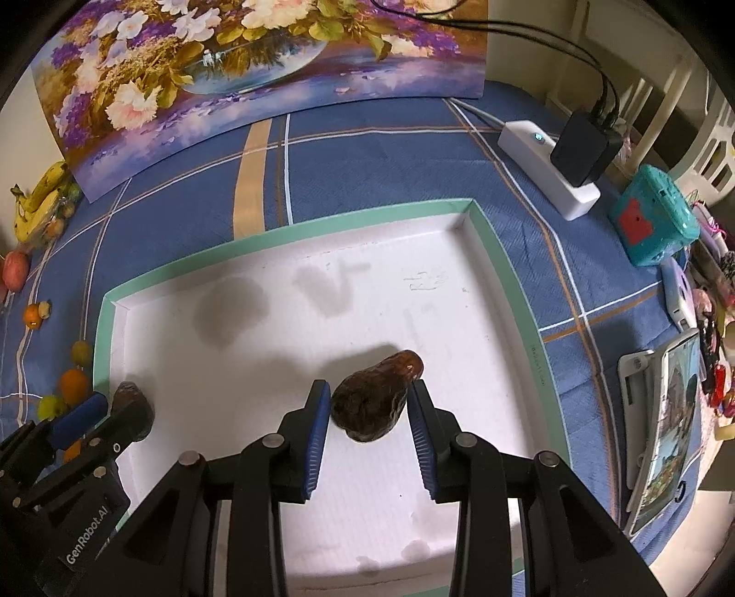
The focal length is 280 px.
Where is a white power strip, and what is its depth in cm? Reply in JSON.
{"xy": [547, 161], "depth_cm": 19.1}
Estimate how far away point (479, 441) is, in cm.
7.4
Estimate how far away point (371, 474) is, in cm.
13.8
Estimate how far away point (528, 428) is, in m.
0.142
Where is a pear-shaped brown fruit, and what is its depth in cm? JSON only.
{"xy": [371, 400], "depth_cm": 12.4}
